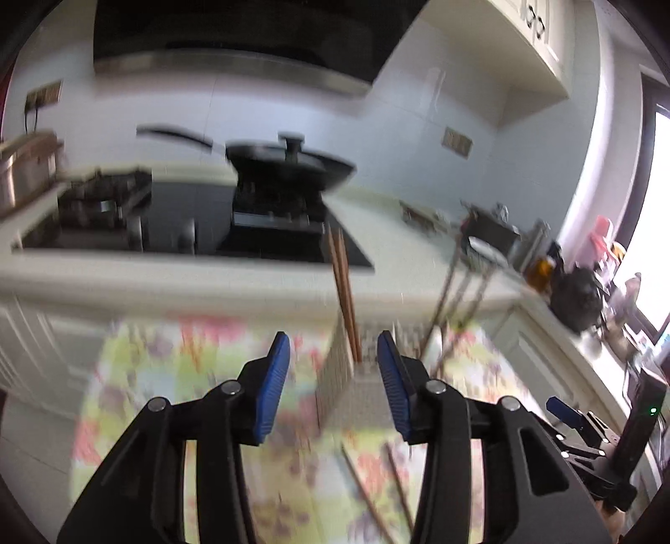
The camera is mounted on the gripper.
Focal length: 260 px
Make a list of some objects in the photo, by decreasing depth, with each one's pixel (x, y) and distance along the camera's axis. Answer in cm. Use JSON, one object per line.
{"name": "wall socket", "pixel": [458, 142], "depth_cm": 93.8}
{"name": "black cooking pot", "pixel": [287, 165], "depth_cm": 44.0}
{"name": "black gas stove", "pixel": [130, 212], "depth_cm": 42.2}
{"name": "white utensil holder", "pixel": [350, 394], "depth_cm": 23.7}

